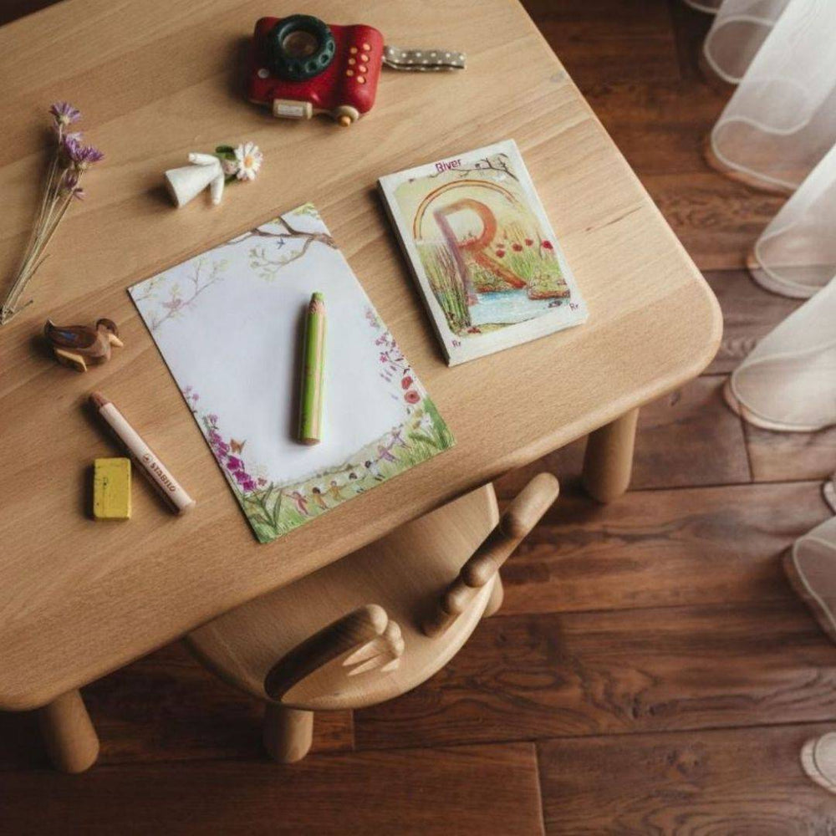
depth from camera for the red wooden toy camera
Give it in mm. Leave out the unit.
1182

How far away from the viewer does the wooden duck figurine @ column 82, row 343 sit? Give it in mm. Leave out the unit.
1112

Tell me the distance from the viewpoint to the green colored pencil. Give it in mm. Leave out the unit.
1123

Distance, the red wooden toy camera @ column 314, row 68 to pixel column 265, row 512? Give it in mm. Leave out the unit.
344

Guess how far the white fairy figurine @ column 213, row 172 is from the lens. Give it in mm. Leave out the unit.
1170

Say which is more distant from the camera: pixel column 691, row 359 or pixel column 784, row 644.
pixel column 784, row 644

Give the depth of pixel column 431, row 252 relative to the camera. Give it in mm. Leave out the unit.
1165

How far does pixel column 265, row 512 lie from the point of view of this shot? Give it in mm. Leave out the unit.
1098

